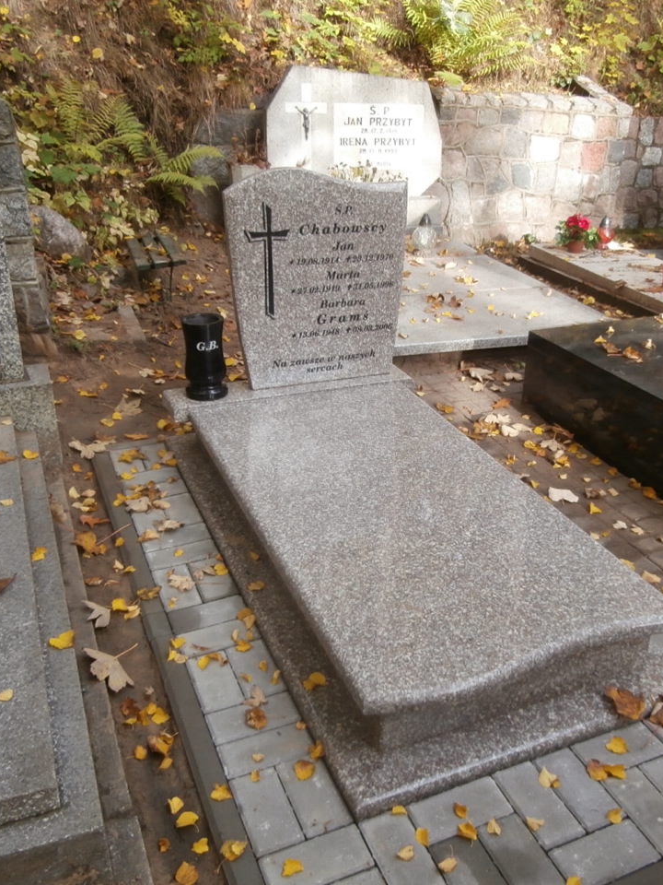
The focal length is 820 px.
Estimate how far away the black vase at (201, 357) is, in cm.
284.6
